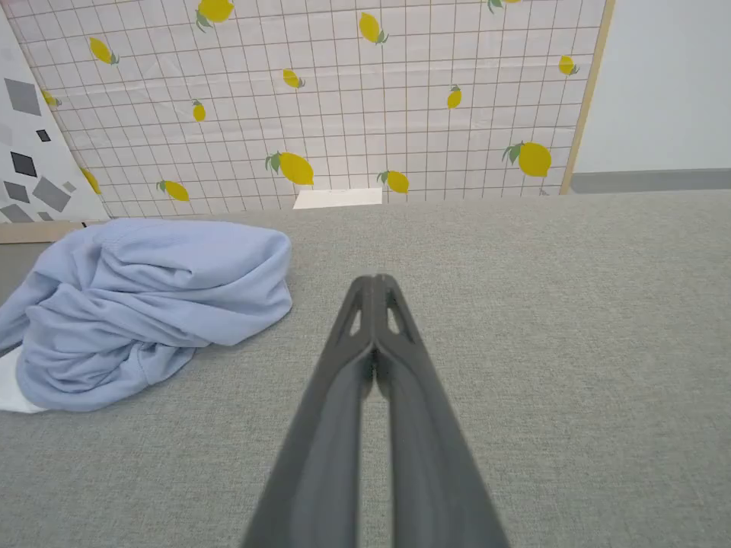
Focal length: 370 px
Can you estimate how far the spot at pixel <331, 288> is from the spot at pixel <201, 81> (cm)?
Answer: approx 75.3 cm
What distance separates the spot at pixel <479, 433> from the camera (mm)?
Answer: Approximately 217 mm.
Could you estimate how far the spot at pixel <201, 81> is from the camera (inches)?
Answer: 32.1 in from the camera.
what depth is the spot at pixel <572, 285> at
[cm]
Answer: I'd say 30.2 cm.
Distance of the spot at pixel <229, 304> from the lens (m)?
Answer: Around 0.262 m.
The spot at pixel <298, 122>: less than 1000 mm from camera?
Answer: Yep.
